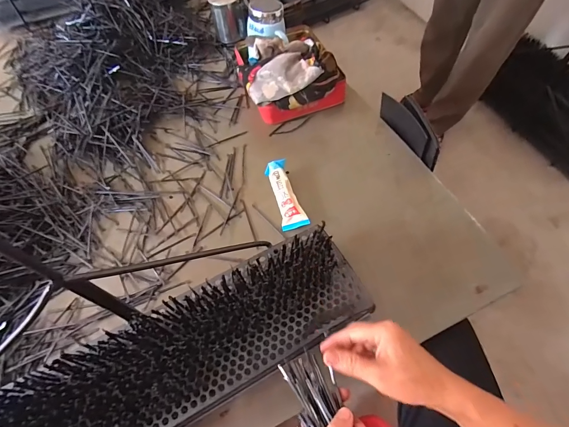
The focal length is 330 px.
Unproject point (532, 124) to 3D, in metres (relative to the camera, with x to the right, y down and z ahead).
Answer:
(0.995, -0.355, 1.304)

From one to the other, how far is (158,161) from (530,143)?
4.832 ft

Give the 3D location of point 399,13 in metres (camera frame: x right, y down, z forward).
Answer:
(0.678, -1.182, 1.920)

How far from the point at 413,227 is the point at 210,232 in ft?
1.17

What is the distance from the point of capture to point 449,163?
1.31 m

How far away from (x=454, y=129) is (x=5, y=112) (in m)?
1.52

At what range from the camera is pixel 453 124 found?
1.36 metres

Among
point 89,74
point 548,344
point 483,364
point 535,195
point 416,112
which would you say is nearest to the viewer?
point 483,364

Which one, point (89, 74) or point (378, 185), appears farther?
point (89, 74)

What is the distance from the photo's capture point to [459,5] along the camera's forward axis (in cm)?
106.8

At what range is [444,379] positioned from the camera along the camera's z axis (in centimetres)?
31.5

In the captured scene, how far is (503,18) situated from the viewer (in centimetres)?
91.4

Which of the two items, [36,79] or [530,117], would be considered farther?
[530,117]

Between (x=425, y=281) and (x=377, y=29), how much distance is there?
1751mm

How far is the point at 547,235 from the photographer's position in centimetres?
114.4

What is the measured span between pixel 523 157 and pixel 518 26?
22.40 inches

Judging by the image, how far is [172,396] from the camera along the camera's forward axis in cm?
39.4

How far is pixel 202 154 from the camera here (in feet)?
2.25

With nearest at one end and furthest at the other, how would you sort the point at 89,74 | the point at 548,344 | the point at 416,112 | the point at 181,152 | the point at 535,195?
the point at 416,112 → the point at 181,152 → the point at 89,74 → the point at 548,344 → the point at 535,195

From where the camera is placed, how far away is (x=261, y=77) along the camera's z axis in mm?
669

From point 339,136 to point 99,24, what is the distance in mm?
671

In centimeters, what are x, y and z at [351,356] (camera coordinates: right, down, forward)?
(7.0, 15.0, 34.0)
